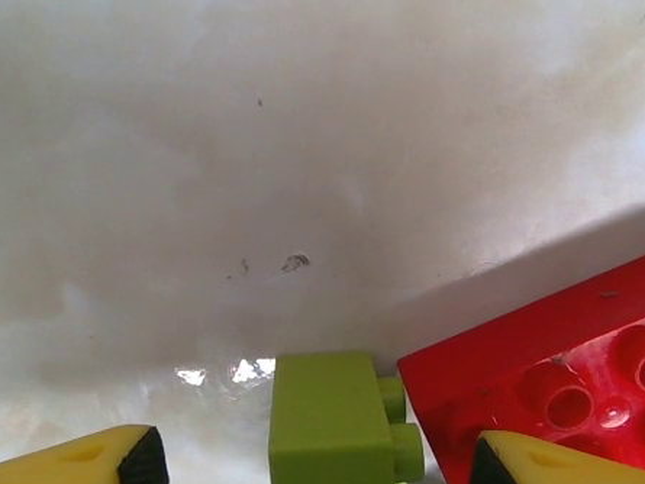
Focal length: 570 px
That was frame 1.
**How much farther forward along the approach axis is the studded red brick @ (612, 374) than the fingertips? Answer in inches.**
The studded red brick @ (612, 374) is 0.4 inches ahead.

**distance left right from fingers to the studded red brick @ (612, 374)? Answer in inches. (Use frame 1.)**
Roughly 2.0 inches to the right for the studded red brick @ (612, 374).

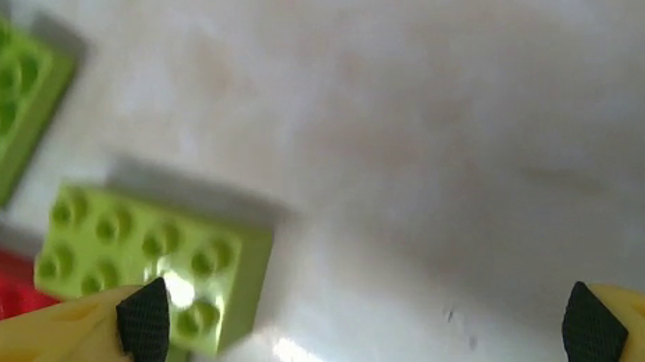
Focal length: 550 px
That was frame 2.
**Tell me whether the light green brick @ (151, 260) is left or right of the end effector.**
My answer: left.

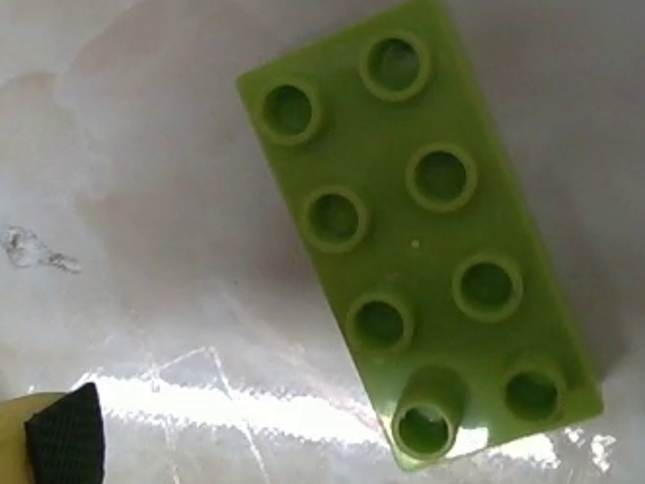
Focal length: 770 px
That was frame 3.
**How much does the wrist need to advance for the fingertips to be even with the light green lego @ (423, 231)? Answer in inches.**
Close to 0.8 inches.

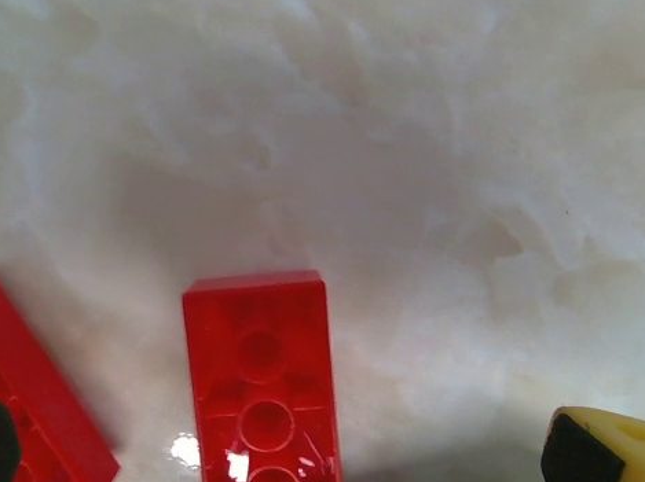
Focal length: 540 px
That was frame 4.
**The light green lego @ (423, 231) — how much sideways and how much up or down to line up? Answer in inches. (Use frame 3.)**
Move 0.1 inches to the right and 0.6 inches up to align with the light green lego @ (423, 231).

